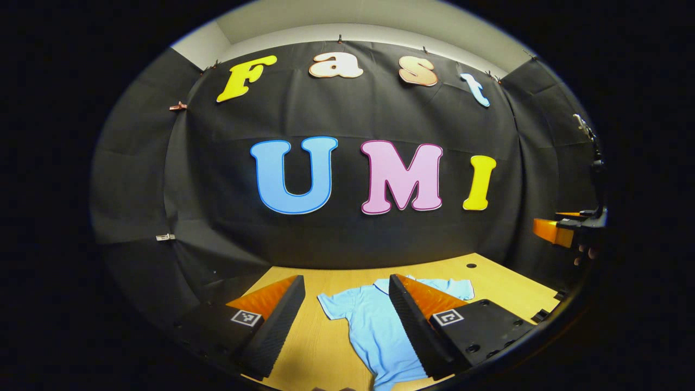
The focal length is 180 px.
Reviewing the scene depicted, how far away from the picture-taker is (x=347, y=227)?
661 mm

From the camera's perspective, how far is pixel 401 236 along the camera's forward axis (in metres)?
0.697

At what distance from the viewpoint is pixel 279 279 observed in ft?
2.065

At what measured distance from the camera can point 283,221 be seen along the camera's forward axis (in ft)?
2.116

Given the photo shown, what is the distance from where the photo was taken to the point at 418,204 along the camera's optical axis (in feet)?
2.126

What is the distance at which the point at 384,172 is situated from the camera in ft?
2.042

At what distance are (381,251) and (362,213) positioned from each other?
21.9 centimetres

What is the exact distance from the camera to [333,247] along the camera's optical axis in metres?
0.700

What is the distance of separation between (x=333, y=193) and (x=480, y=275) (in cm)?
75.3

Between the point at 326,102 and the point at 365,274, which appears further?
the point at 365,274

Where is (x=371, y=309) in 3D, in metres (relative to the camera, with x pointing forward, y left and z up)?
(0.451, -0.083, -0.402)

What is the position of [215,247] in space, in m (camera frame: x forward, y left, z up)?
(0.590, 0.588, -0.249)

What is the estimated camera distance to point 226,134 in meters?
0.564

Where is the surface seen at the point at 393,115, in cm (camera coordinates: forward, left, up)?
(59.5, -18.9, 37.3)

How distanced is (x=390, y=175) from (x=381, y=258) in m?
0.408

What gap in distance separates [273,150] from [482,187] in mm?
950

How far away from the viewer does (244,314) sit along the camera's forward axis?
65 mm

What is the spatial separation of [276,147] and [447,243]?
0.884m

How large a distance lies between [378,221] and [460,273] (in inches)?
18.58

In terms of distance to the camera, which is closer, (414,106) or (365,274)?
(414,106)
